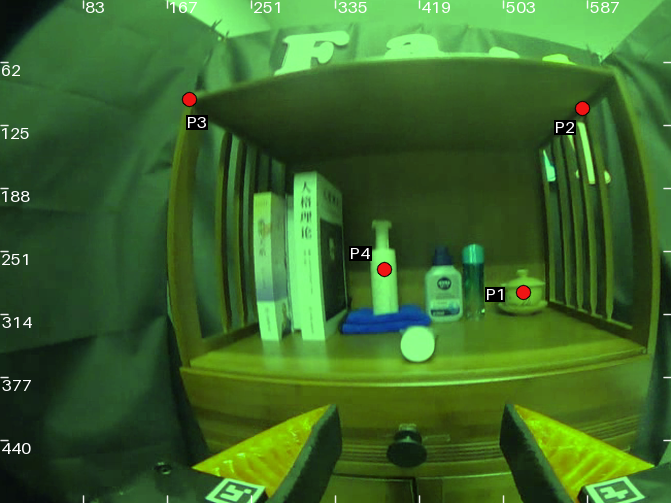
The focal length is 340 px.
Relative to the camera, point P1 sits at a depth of 48.7 cm.
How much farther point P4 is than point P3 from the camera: 16.1 cm.
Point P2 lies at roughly 36.0 cm from the camera.
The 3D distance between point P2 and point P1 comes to 36.2 cm.
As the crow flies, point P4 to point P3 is 43.3 cm.
